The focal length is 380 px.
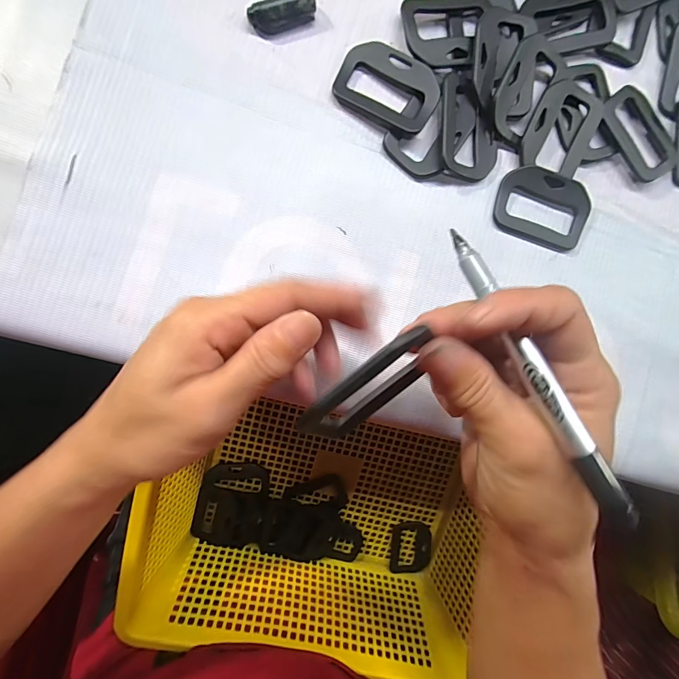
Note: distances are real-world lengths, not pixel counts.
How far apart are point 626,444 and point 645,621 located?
39.5 centimetres

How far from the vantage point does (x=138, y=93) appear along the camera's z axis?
0.704ft

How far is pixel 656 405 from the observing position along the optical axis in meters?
0.26

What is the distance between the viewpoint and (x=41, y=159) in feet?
0.68

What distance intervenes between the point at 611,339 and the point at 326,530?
306 mm

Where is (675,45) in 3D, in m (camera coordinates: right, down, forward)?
(0.220, -0.193, 0.249)

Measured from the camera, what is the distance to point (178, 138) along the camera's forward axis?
217mm

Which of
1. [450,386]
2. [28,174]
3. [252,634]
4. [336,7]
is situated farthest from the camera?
[252,634]

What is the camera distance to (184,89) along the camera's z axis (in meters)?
0.22

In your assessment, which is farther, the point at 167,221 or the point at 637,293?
the point at 637,293

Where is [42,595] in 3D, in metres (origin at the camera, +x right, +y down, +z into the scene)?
(-0.156, 0.134, 0.199)

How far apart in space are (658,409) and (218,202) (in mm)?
315

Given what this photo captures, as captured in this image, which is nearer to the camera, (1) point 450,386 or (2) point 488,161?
(1) point 450,386

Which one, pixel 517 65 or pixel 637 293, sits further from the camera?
pixel 637 293

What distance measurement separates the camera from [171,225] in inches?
8.51

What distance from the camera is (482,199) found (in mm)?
242

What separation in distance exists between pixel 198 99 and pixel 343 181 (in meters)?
0.10

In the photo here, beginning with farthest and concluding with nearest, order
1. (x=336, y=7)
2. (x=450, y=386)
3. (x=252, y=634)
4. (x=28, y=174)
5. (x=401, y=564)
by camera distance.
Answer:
1. (x=401, y=564)
2. (x=252, y=634)
3. (x=336, y=7)
4. (x=28, y=174)
5. (x=450, y=386)

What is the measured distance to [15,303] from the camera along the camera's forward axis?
7.97 inches

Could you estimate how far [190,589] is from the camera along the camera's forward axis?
0.33 m

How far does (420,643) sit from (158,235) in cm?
40.2

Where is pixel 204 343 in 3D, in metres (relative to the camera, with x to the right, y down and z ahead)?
(-0.052, 0.002, 0.146)

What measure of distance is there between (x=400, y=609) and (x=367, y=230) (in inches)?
14.19
